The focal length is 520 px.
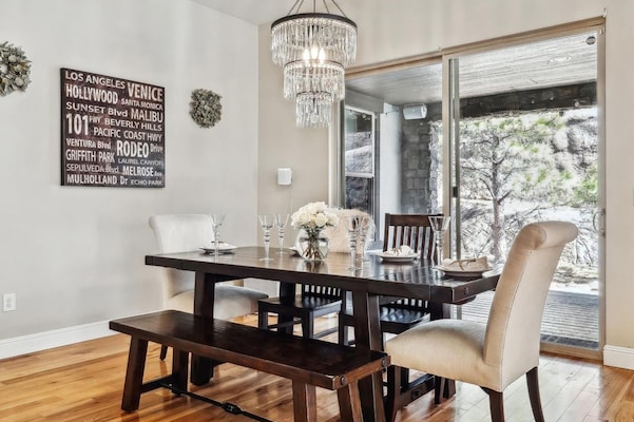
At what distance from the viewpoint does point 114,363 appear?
11.1 ft

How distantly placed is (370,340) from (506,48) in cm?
258

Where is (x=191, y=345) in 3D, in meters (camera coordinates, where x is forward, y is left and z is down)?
(2.27, 0.55, 0.59)

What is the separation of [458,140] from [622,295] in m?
1.58

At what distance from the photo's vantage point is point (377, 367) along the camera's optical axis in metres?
2.02

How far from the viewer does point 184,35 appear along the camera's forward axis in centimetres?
465

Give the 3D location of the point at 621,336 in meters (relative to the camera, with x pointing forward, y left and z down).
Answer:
(3.28, -1.93, 0.79)

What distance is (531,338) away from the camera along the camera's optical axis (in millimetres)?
2121

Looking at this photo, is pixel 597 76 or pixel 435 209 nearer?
pixel 597 76

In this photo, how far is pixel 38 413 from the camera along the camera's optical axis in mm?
2573

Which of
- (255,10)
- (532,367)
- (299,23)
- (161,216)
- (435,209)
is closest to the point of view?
(532,367)

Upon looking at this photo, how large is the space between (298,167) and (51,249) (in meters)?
2.30

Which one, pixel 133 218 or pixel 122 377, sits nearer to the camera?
pixel 122 377

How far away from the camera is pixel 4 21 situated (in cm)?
351

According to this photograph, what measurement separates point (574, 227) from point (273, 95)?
3.71 metres

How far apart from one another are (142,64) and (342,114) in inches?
70.9

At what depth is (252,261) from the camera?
277cm

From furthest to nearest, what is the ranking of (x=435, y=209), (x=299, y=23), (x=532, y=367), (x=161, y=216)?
1. (x=435, y=209)
2. (x=161, y=216)
3. (x=299, y=23)
4. (x=532, y=367)

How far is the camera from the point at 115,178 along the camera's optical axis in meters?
4.11

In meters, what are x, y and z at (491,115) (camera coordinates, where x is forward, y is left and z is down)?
(3.90, -1.31, -0.72)

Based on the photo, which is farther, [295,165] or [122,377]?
[295,165]

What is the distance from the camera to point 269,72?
527 cm

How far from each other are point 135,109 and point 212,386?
242cm
